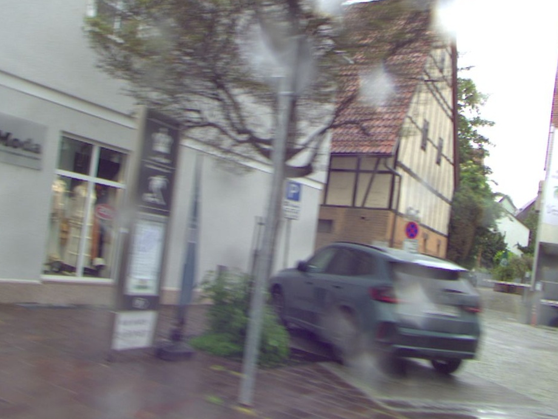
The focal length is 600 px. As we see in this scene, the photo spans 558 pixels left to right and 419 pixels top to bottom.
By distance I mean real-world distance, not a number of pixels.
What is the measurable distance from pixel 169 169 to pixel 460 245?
23.4 metres

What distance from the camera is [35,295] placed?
8.64 metres

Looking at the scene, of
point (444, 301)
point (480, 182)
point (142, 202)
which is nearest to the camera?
point (142, 202)

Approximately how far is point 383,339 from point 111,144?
5.26 m

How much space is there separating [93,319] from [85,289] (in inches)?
52.2

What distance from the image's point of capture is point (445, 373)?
333 inches

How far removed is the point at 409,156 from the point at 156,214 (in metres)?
15.7

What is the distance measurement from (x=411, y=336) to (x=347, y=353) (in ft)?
2.92

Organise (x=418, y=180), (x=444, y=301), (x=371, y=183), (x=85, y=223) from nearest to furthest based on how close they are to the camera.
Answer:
(x=444, y=301)
(x=85, y=223)
(x=371, y=183)
(x=418, y=180)

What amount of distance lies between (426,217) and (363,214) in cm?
502

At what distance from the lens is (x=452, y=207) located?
92.2 ft

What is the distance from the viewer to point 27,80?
831 cm

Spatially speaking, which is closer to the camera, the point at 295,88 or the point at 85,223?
the point at 295,88

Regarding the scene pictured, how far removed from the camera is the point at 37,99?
854cm

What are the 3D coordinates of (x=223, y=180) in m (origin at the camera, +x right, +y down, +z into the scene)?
(-1.13, -0.55, 12.03)

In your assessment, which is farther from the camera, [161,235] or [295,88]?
[161,235]

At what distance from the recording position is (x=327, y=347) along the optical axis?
373 inches

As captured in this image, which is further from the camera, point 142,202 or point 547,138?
point 547,138

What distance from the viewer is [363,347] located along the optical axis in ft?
25.1

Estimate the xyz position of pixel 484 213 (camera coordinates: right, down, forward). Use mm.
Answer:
(9549, 190, 28180)

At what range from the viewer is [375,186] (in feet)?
65.4

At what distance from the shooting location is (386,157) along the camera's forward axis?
1838 cm

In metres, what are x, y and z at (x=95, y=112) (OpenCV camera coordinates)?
(-2.89, -1.47, 9.38)
